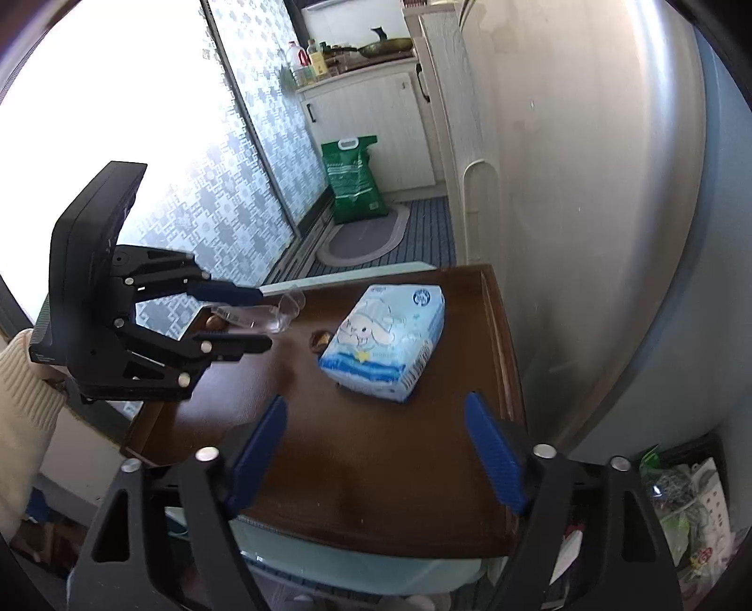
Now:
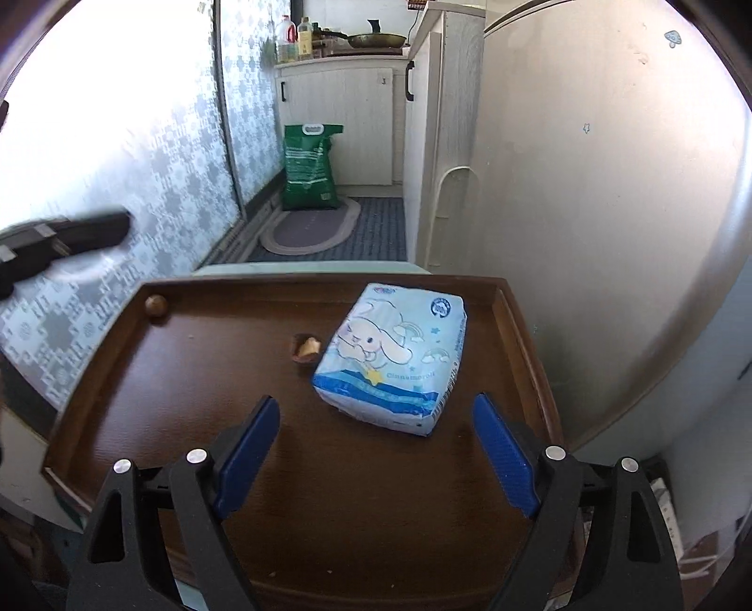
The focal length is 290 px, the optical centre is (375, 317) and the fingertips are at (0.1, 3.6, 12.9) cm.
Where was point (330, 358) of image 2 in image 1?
[332, 345]
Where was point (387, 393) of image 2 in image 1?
[370, 367]
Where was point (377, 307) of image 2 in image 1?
[370, 303]
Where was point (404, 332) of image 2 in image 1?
[391, 321]
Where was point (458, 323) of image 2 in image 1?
[435, 308]
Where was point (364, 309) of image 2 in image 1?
[361, 306]
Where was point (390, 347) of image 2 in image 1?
[379, 333]
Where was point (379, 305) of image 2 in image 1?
[372, 301]
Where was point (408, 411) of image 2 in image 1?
[383, 379]
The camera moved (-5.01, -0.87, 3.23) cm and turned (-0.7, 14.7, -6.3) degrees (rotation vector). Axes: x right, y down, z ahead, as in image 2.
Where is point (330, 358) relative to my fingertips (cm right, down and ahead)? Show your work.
Match in image 1: (332, 345)
Lens distortion: small
With the camera's turn undone = (332, 345) rotated by (0.7, -14.7, 6.3) degrees = (248, 334)
Disparity in x = 248 - 330 = -82 px
Pixels from centre = 248 - 375 = -127 px
Depth = (focal length · move right - pixels from centre · move ahead) / disparity = (290 · (-5.01) - (-127) · 3.23) / (-82) = (-1452.9 - (-410.21)) / (-82) = -1042.69 / (-82) = 12.7 cm
Right of the camera = (x - centre x) · depth / focal length = (330 - 375) · 12.7 / 290 = -2.0 cm
Down from the camera = (y - centre y) · depth / focal length = (358 - 317) · 12.7 / 290 = 1.8 cm
From the fingertips = (right, down, depth) - fingertips = (-2.0, 1.8, 12.7) - (0.1, 3.6, 12.9) = (-2.1, -1.8, -0.2) cm
Between the fingers? maybe
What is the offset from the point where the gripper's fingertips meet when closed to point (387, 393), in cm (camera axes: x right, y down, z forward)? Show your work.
Match in image 1: (370, 367)
Lens distortion: small
With the camera's turn undone = (370, 367) rotated by (0.7, -14.7, 6.3) degrees = (288, 360)
Disparity in x = 288 - 387 = -99 px
Pixels from centre = 288 - 375 = -87 px
Depth = (focal length · move right - pixels from centre · move ahead) / disparity = (290 · (-5.01) - (-87) · 3.23) / (-99) = (-1452.9 - (-281.01)) / (-99) = -1171.89 / (-99) = 11.8 cm
Right of the camera = (x - centre x) · depth / focal length = (387 - 375) · 11.8 / 290 = 0.5 cm
Down from the camera = (y - centre y) · depth / focal length = (393 - 317) · 11.8 / 290 = 3.1 cm
From the fingertips = (right, down, depth) - fingertips = (0.5, 3.1, 11.8) - (0.1, 3.6, 12.9) = (0.4, -0.5, -1.1) cm
Between the fingers? yes
